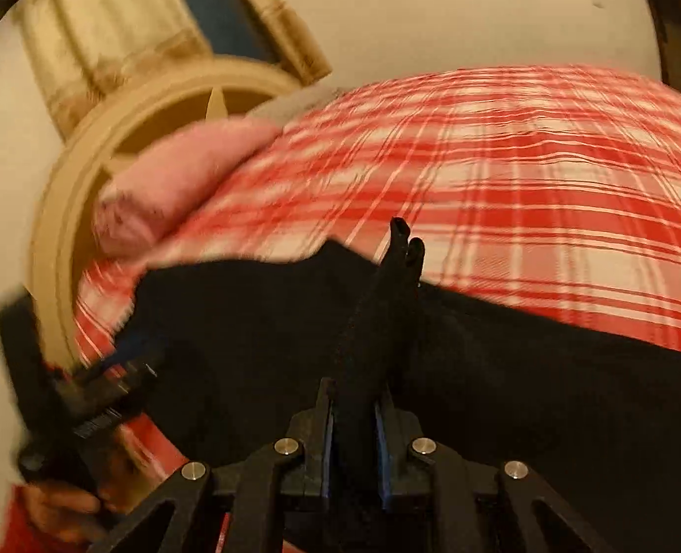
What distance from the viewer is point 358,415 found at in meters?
0.10

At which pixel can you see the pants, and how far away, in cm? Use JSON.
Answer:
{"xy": [544, 403], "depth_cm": 13.0}

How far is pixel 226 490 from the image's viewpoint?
2.30 inches

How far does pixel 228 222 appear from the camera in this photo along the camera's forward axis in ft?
1.71

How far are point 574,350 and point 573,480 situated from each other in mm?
80

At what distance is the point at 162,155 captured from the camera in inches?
24.99

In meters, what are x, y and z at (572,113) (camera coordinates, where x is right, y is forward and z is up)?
(0.436, 0.394, 0.332)

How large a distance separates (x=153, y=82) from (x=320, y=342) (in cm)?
134.1

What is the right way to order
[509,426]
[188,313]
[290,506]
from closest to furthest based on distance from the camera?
[290,506] < [509,426] < [188,313]

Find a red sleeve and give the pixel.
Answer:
(25, 526)

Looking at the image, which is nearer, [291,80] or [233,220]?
[233,220]

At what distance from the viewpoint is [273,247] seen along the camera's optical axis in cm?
38.2

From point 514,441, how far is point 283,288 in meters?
0.22

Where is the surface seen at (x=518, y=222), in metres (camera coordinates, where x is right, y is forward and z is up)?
(0.172, 0.256, 0.057)

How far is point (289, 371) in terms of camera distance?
0.21 meters

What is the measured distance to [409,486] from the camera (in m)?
0.06

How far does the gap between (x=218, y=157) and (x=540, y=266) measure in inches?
29.95

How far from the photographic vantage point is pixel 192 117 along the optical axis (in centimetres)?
109.2

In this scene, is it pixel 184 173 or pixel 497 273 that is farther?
pixel 184 173
